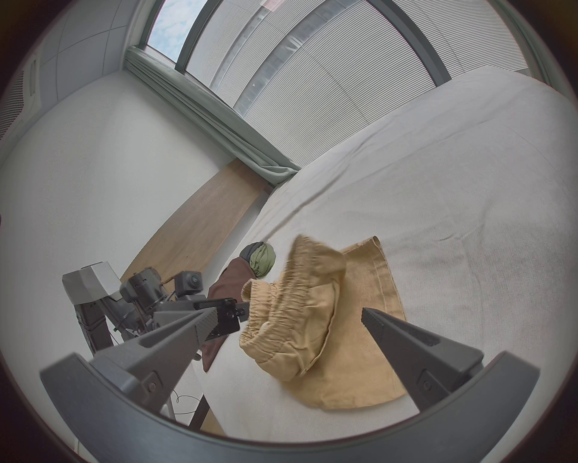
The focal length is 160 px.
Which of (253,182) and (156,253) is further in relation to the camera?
(253,182)

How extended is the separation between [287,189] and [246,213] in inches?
15.69

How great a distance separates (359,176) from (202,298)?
0.54 m

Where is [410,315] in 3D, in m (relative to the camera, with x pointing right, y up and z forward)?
(0.158, -0.108, 0.155)

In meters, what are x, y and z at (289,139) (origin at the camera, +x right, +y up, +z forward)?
(0.007, 0.737, 1.143)

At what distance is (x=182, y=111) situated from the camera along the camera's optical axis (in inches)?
40.04

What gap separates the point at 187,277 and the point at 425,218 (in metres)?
0.38

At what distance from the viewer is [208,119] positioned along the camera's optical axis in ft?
3.45

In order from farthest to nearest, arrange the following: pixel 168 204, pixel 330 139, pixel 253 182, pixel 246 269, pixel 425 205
pixel 253 182 > pixel 330 139 > pixel 168 204 > pixel 246 269 > pixel 425 205

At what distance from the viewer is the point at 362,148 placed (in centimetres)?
62.1

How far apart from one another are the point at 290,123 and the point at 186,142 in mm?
894

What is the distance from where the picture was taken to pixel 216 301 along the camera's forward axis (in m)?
0.18

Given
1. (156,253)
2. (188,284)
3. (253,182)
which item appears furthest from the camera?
(253,182)

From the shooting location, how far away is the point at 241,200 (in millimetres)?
1245

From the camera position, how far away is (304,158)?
3.989 ft

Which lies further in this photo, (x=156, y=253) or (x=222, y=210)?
(x=222, y=210)

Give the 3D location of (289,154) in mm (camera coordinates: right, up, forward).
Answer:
(10, 652, 1232)

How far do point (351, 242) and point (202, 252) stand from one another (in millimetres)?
934

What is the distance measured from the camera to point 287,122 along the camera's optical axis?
3.443 ft

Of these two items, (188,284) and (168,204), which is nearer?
(188,284)

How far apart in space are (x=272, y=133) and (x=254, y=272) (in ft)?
3.67

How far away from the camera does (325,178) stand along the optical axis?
0.70 meters

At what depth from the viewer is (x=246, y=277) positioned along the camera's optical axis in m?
0.56
